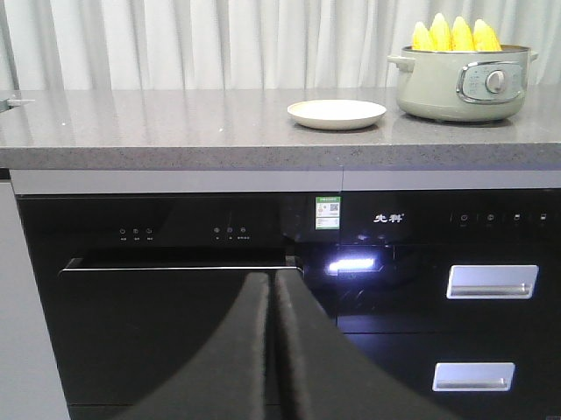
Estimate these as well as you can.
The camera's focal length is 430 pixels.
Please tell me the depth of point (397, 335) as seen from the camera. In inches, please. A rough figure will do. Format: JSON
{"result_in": 35}
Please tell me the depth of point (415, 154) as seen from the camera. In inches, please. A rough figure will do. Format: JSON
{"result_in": 29}
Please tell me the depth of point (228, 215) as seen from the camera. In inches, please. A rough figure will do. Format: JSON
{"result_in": 31}
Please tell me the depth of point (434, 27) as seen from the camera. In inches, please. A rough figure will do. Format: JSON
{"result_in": 37}
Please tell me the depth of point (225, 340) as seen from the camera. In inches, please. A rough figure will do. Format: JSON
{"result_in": 3}
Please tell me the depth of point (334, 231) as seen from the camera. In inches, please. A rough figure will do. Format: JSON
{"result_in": 31}
